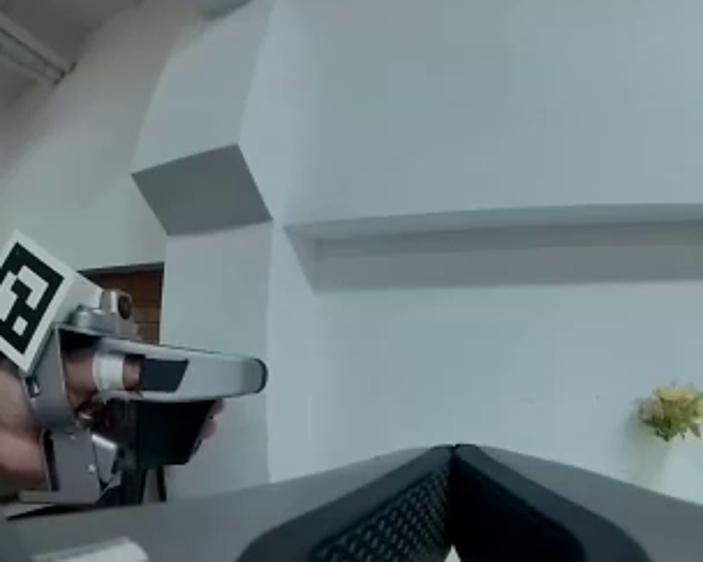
1. how far away is the point at (655, 15) from the camera in this shot
Tell me briefly.
It's roughly 57.1 cm from the lens.
2. depth of the point at (514, 21)
Tell me briefly.
Roughly 74.1 cm.
3. From the camera, how far is the point at (169, 107)? Tell me briefly.
Roughly 94.2 cm.
4. How far is the point at (581, 456) from me, looking through this camera? Tell me briefly.
The camera is 67.0 cm from the point at (581, 456).
